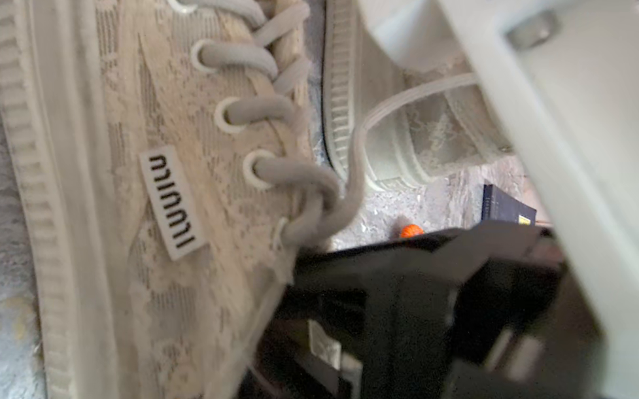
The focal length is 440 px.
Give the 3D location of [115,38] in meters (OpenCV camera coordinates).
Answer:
(-0.047, -0.035, 0.092)

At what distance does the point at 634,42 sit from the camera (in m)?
0.080

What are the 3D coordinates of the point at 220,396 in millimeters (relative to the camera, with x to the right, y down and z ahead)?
(-21, 38, 91)

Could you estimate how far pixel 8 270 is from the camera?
4.39 inches

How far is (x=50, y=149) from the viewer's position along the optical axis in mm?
98

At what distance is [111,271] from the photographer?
0.309 feet

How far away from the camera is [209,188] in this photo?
0.337 feet

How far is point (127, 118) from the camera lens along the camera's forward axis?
94 mm

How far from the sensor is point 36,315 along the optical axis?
0.392ft

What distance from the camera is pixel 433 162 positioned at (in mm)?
244

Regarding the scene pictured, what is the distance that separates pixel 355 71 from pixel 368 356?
0.587ft

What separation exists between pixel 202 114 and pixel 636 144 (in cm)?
8.0

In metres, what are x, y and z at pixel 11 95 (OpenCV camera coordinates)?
(-0.082, -0.026, 0.101)

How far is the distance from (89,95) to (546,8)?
0.287ft

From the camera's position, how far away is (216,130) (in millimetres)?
105

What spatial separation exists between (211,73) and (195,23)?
13 mm
